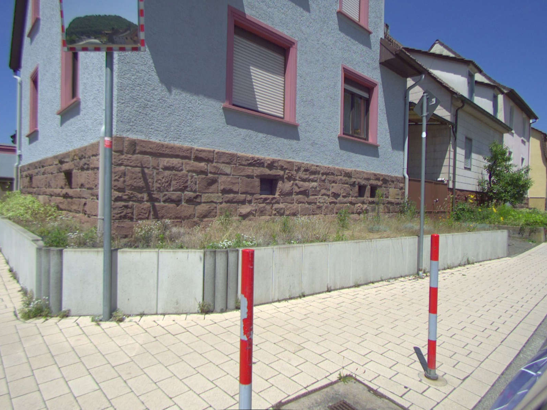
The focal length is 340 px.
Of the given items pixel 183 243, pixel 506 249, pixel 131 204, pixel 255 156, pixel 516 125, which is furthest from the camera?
pixel 516 125

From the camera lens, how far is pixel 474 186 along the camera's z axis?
1599cm

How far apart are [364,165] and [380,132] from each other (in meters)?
1.27

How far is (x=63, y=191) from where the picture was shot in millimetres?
6450

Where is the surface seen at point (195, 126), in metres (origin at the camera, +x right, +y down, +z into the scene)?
(-1.28, -1.23, 5.47)

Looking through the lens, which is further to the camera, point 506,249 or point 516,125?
point 516,125

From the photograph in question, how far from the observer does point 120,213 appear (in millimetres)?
4607

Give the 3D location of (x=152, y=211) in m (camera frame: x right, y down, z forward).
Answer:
(-1.78, 0.09, 4.92)

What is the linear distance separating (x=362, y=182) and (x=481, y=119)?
1095 centimetres

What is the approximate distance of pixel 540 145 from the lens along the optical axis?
32073mm

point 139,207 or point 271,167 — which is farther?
point 271,167

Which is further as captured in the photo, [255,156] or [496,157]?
[496,157]

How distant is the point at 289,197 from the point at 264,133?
1408 millimetres

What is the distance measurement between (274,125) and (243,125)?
2.72 feet

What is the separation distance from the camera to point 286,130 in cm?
705

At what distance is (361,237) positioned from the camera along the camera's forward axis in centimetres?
553

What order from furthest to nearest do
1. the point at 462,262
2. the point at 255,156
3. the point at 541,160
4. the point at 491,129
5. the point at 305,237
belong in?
the point at 541,160 → the point at 491,129 → the point at 462,262 → the point at 255,156 → the point at 305,237

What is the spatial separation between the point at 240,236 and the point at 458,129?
12.7m

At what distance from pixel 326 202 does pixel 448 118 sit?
8.13m

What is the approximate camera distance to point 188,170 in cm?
536

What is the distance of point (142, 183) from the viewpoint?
189 inches

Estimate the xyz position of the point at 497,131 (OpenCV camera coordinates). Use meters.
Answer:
(11.92, -3.78, 18.60)

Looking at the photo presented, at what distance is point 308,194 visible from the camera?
7.54m
